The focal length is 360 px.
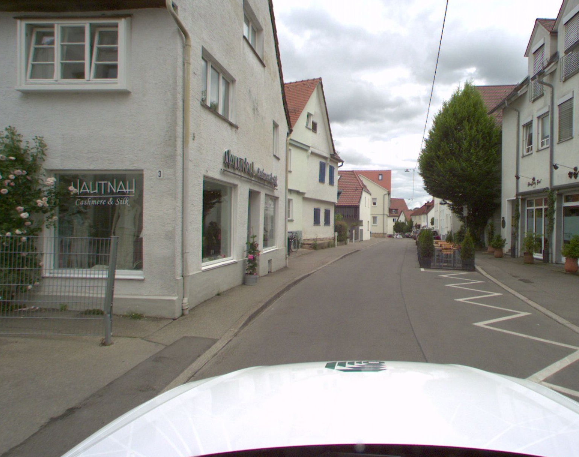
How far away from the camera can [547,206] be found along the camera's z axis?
1333 centimetres

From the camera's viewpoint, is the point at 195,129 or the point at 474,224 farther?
the point at 474,224

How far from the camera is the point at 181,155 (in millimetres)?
6203

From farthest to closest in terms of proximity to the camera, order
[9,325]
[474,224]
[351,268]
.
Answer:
[474,224] → [351,268] → [9,325]

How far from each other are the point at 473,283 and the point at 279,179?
6774 millimetres

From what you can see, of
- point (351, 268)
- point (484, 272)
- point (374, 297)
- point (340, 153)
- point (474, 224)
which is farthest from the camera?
point (340, 153)

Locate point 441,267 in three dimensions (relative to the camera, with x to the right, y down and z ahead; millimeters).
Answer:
(5850, 1481, 13126)

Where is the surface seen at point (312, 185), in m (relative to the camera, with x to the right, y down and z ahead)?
(1.55, -2.66, 22.46)

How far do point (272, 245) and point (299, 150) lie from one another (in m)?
10.0

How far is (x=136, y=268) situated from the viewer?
6555 mm

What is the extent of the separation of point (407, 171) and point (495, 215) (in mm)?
13887

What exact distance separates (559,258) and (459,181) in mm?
7557

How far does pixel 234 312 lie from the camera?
6.23 m

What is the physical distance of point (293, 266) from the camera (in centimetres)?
1366

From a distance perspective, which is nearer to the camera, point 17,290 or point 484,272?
point 17,290

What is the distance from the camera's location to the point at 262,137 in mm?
10271

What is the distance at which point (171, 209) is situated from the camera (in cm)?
612

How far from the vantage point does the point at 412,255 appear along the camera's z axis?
61.7 feet

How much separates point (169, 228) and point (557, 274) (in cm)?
1115

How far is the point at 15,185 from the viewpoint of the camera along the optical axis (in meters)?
6.18

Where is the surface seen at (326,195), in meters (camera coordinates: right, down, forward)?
(2.66, -2.23, 24.38)

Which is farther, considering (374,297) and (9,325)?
(374,297)

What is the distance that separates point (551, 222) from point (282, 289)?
11.7 metres
